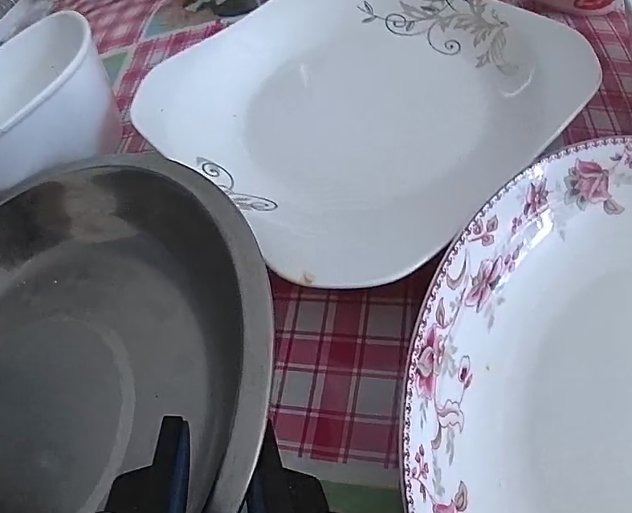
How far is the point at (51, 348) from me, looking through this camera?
Somewhere near 179 millimeters.
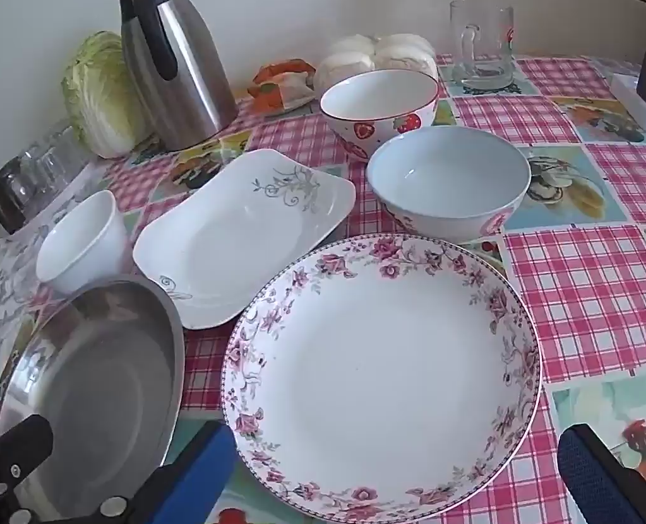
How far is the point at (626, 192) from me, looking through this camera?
Somewhere near 266 millimeters.
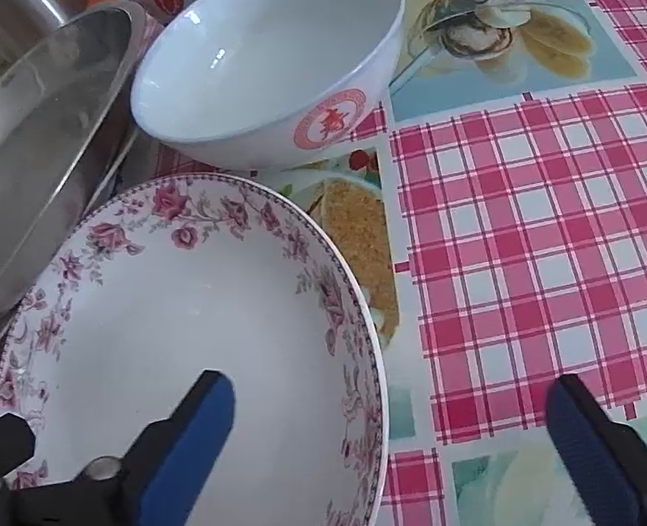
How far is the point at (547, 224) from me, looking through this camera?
Somewhere near 142 millimeters.
